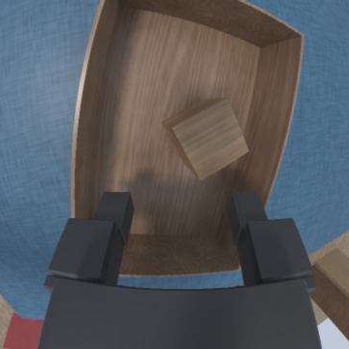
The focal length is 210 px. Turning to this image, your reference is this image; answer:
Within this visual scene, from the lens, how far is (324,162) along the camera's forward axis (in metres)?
0.22

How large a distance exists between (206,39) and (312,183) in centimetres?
21.2

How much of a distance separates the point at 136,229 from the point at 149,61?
143 mm

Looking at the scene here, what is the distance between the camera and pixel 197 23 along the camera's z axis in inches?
5.25

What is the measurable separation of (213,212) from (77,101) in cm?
15.4

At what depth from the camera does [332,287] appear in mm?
1242

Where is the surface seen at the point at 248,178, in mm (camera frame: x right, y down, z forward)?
(61, 3, 162)

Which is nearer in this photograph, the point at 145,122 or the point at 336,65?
the point at 145,122

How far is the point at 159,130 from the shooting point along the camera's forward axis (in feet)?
0.52

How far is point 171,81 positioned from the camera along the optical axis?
0.15m

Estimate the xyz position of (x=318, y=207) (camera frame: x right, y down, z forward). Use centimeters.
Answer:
(20.8, 4.8, 24.3)

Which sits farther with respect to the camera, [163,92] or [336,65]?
[336,65]

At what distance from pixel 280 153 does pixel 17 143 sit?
20.4cm

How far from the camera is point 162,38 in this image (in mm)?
133

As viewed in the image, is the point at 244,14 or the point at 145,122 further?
the point at 145,122

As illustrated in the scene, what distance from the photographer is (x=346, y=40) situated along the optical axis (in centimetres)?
16.7

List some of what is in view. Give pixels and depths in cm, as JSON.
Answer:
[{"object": "bin", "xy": [160, 84], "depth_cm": 14.5}, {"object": "block", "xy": [206, 136], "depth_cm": 12.5}]

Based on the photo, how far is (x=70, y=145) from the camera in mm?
147
